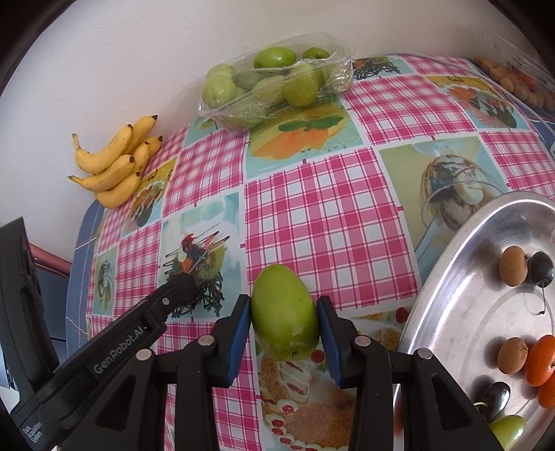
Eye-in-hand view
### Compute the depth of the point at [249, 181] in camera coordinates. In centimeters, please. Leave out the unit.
19.8

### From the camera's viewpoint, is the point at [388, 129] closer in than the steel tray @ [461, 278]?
nope

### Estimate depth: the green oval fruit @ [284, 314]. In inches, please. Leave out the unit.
4.0

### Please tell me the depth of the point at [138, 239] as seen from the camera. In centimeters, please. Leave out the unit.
25.3

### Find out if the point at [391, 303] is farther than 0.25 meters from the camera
nope

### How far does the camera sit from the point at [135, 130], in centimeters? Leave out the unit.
26.9

